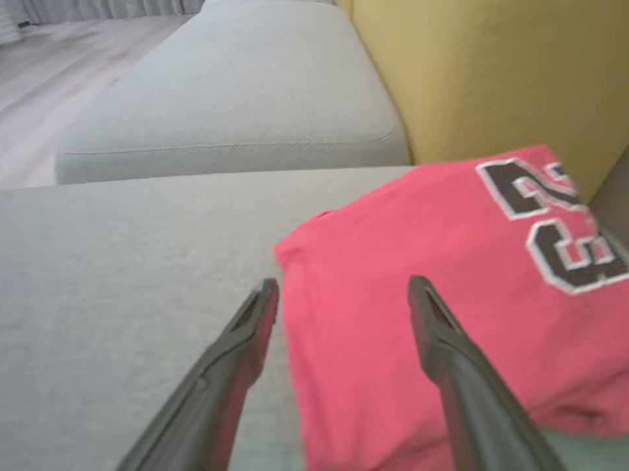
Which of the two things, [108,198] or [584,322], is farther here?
[108,198]

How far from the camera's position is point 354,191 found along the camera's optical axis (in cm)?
31.5

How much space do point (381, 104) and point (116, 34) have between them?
278.2cm

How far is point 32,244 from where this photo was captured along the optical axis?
0.26 meters

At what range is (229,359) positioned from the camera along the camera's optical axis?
2.96 inches

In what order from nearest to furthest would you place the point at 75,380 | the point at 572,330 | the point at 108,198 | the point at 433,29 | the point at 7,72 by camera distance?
the point at 572,330 < the point at 75,380 < the point at 108,198 < the point at 433,29 < the point at 7,72

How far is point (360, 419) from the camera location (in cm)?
12.9

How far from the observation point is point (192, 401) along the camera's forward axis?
2.52 inches

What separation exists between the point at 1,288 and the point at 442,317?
28.7 cm

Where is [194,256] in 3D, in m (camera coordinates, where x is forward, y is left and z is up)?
(0.243, 0.087, -0.016)

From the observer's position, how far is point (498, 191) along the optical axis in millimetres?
184

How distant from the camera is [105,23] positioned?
2814mm

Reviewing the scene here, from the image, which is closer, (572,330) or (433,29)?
(572,330)

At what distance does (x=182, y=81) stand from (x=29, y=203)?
1.172 ft

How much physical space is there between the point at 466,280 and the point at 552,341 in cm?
4.7

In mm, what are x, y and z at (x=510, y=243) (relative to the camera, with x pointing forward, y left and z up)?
(164, -104, -4)

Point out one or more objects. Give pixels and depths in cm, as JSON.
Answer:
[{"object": "folded red garment", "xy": [391, 229], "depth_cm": 18.6}]

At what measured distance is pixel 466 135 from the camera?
0.43 m
